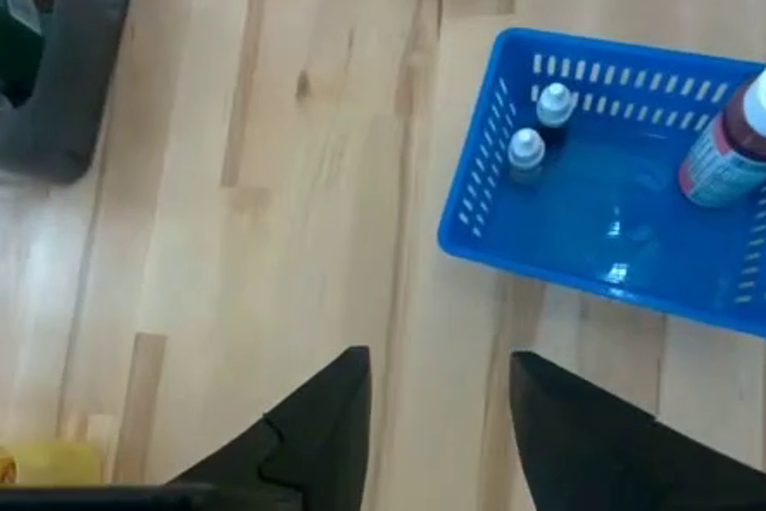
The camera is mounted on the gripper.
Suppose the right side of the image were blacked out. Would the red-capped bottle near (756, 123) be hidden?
yes
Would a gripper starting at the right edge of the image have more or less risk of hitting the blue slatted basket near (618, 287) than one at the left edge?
more
